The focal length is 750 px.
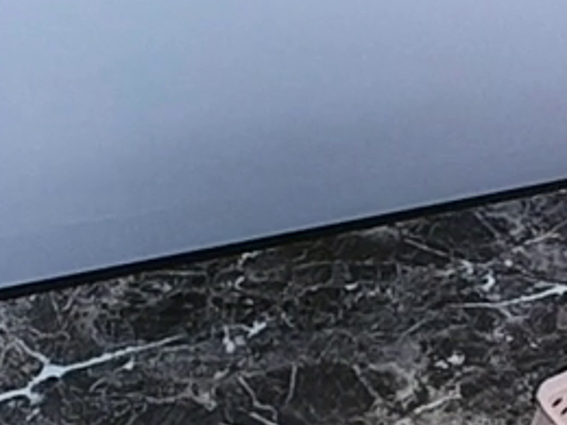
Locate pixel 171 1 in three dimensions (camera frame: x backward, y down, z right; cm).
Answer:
(-52.9, -15.4, -8.2)

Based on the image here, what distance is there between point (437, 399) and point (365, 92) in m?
0.27

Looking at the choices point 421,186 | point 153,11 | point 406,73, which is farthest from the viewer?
point 421,186

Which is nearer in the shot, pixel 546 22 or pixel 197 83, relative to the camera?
pixel 197 83

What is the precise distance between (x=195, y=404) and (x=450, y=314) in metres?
0.23

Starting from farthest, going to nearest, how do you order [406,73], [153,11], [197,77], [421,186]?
[421,186], [406,73], [197,77], [153,11]

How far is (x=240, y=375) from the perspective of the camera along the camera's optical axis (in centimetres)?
53.9

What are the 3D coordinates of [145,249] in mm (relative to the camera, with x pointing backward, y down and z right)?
(-649, 32, -121)

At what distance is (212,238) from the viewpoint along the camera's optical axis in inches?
26.51

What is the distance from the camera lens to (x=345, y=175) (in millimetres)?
695

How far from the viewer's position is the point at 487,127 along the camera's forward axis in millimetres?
736

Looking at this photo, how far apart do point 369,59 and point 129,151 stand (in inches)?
8.50

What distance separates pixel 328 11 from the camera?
58.6 cm

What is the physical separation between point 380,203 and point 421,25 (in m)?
0.19

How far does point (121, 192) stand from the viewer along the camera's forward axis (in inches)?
23.87

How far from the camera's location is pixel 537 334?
0.60m

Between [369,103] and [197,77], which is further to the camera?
[369,103]

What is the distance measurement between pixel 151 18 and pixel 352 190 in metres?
0.27

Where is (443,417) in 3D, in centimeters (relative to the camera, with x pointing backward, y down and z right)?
(-52.4, 14.9, 11.7)

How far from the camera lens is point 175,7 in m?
0.53

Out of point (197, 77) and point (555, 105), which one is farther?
point (555, 105)

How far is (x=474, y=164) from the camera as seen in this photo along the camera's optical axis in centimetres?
76.0

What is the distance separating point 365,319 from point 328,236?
10.7cm
